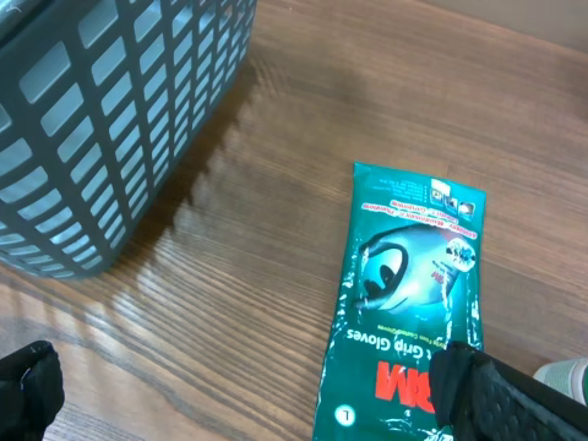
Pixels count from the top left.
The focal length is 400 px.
Horizontally in the photo, is the path from the basket at [34, 110] to the teal packet to the right or to the left?
Answer: Right.
Judging by depth from the camera, is the teal packet farther or closer than the basket at [34, 110]?
Answer: Farther.
with the teal packet as reference, is the basket at [34, 110] up or down in the image
Answer: Up.
